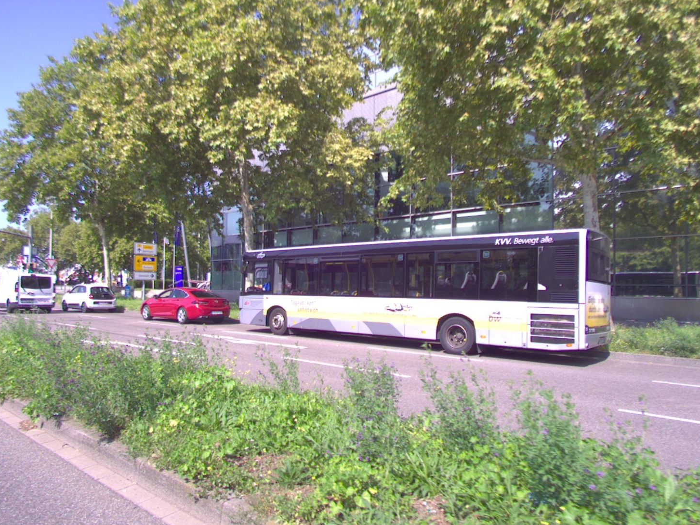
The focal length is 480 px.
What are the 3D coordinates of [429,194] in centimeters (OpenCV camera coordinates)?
(254, -211, 1549)

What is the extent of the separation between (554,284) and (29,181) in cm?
3205

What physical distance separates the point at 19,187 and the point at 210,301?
21.3m

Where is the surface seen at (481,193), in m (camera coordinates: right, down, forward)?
(5.26, -2.70, 19.58)

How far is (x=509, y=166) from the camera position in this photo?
62.4 ft

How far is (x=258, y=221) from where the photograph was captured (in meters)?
28.3

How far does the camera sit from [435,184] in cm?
1645

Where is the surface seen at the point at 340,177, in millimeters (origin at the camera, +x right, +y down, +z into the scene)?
(-406, -3422, 19879)

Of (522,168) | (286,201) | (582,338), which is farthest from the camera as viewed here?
(286,201)

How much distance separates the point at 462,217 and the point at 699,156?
1996 cm

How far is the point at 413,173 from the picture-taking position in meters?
16.1

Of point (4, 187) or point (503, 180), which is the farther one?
point (4, 187)

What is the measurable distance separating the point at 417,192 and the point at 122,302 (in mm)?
23182

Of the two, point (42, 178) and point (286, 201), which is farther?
point (42, 178)

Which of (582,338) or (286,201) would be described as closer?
(582,338)

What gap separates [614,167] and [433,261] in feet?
17.6

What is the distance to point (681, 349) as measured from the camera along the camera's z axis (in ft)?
35.1

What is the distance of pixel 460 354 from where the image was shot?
10879mm

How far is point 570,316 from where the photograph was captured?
9648 mm

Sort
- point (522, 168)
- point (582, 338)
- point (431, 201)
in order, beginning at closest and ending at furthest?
1. point (582, 338)
2. point (431, 201)
3. point (522, 168)

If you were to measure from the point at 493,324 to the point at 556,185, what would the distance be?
21.0 meters

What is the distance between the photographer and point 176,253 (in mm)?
66042

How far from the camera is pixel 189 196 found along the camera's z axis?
90.0 feet
